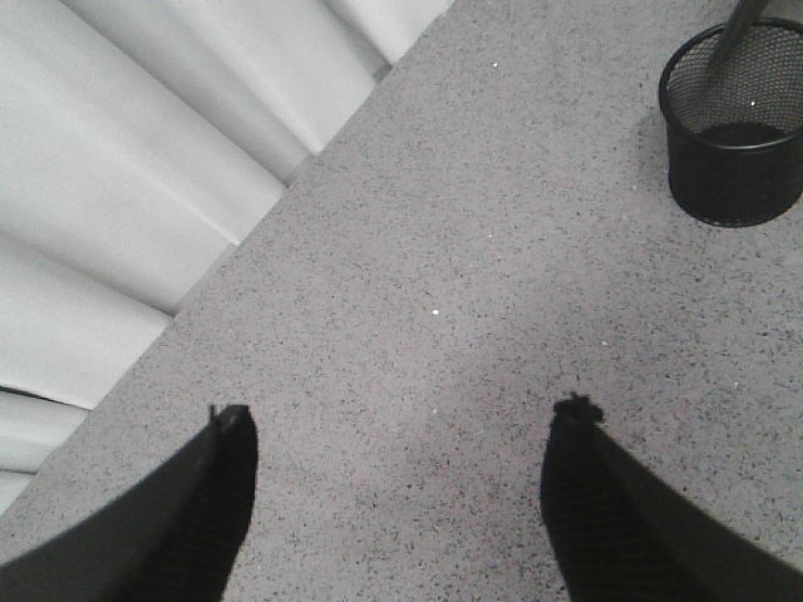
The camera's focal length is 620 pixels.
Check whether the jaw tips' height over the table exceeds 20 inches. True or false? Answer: false
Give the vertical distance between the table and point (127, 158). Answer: approximately 5.8 inches
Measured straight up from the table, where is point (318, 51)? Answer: approximately 3.1 inches
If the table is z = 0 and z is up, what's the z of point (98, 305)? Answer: approximately 2.7 inches
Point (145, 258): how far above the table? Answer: approximately 2.2 inches
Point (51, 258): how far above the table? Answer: approximately 4.5 inches
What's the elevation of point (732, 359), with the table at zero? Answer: approximately 0.0 inches
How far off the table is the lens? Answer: approximately 16.1 inches
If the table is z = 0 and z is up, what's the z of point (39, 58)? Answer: approximately 9.2 inches
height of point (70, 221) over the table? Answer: approximately 5.1 inches
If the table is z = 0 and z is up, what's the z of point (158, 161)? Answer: approximately 5.0 inches
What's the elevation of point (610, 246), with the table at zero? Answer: approximately 0.0 inches
